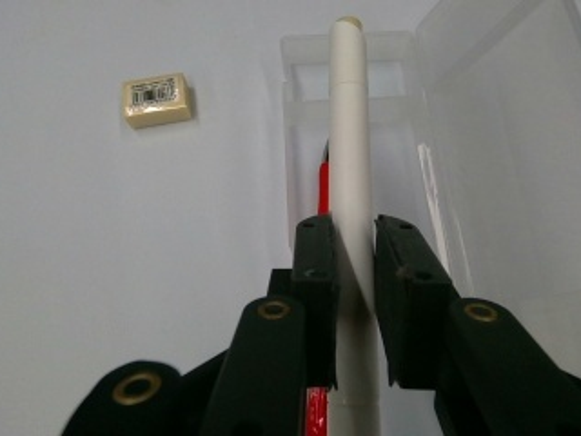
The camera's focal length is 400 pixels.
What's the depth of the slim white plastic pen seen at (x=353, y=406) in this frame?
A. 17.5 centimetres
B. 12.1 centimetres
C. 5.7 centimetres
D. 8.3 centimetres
D.
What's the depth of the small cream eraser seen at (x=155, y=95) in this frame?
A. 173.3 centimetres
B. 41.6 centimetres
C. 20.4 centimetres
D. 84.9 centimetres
C.
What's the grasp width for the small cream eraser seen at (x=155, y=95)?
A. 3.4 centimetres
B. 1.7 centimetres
A.
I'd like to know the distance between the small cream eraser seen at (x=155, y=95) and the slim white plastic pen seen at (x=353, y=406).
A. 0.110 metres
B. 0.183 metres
B.
